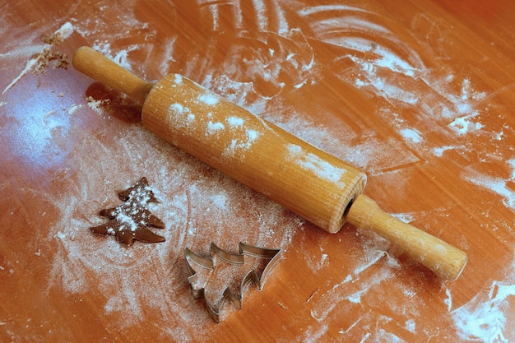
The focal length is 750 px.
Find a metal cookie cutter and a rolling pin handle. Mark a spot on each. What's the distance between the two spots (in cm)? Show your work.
Metal cookie cutter: pixel (230, 263), depth ≈ 67.0 cm
Rolling pin handle: pixel (408, 238), depth ≈ 63.9 cm
Gap across the image ≈ 15.3 cm
Depth gap = 67.0 - 63.9 = 3.1 cm
Distance = √(gap across the image² + depth gap²) = √(15.3² + 3.1²) = 15.6 cm
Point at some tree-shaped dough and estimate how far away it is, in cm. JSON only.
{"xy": [132, 216], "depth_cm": 69.7}
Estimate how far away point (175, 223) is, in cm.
69.8
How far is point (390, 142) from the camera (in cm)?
73.5
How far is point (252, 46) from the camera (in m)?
0.812
